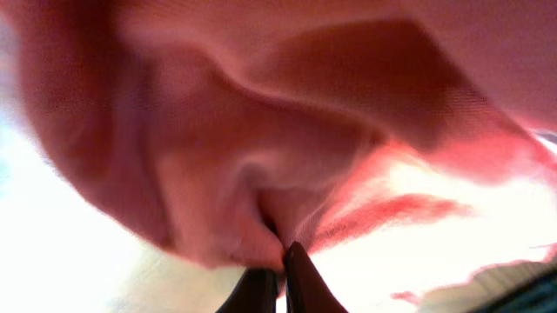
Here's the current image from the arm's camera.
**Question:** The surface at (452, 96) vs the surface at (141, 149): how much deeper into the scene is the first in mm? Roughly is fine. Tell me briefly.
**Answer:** Around 22 mm deeper.

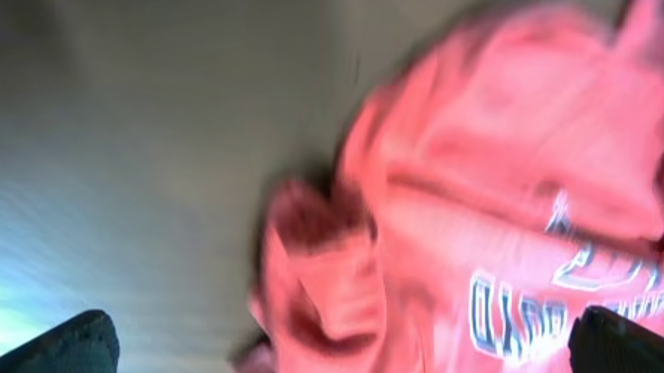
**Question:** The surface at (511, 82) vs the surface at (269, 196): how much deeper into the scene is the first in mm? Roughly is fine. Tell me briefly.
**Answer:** Around 89 mm deeper.

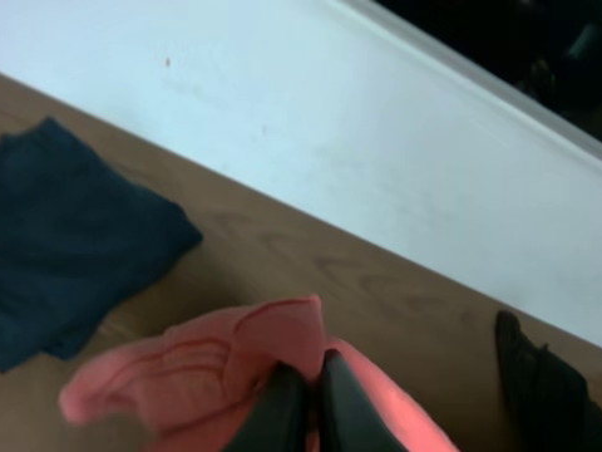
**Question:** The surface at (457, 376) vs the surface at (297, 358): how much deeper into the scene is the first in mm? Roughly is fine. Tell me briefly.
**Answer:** Around 651 mm deeper.

